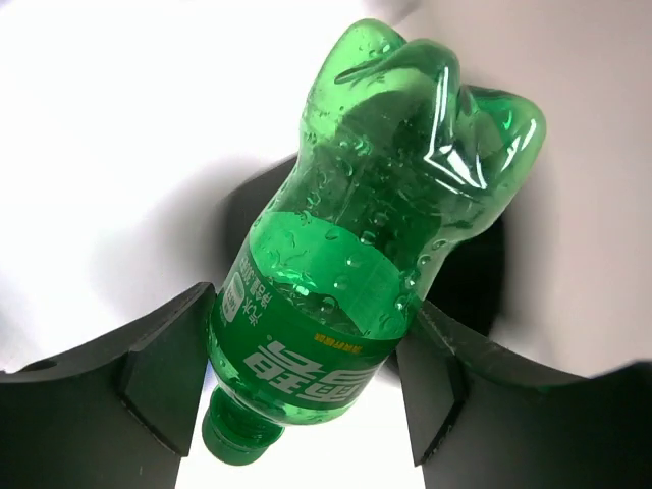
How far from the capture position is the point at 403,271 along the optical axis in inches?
4.41

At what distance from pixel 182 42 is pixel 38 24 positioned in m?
0.13

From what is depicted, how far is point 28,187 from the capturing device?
36.4 centimetres

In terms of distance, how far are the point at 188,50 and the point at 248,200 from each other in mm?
184

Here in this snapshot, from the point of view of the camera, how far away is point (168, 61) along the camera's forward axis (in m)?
0.43

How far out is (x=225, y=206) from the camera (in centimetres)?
47.3

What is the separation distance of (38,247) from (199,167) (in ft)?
0.58

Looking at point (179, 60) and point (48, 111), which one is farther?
point (179, 60)

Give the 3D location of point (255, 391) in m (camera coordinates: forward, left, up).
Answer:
(0.115, 0.018, -0.041)

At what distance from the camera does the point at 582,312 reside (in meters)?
0.76

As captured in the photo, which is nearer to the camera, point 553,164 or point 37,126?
point 37,126

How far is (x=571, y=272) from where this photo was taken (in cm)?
72.8

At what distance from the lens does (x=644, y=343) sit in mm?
708

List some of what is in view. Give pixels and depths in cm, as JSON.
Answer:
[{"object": "green bottle", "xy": [376, 204], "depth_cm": 10.6}]

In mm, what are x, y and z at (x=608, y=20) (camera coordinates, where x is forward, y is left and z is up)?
(488, -357, 280)

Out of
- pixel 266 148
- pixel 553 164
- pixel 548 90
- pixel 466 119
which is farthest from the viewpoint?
pixel 553 164

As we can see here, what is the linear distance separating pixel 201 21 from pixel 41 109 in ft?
0.65

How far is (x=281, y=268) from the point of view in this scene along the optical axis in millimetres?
109
